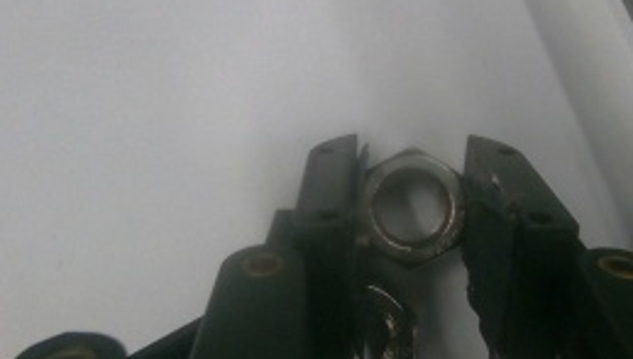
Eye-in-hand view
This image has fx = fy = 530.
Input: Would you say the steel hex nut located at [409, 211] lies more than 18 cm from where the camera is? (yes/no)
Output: No
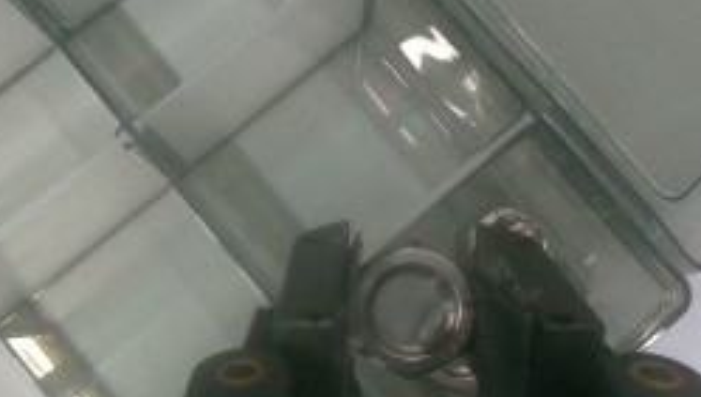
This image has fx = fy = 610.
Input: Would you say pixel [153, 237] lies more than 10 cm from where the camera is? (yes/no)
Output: Yes
